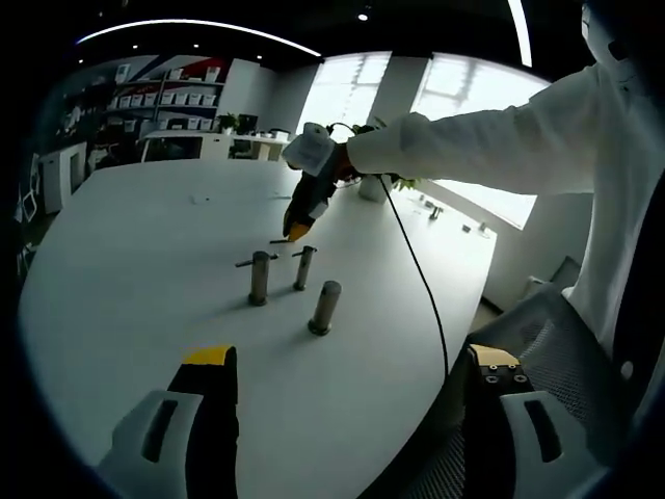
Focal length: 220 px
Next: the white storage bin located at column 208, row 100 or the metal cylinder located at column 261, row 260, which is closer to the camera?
Of the white storage bin located at column 208, row 100 and the metal cylinder located at column 261, row 260, the lower depth value goes to the metal cylinder.

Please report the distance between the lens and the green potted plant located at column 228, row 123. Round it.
The depth at the green potted plant located at column 228, row 123 is 245cm.

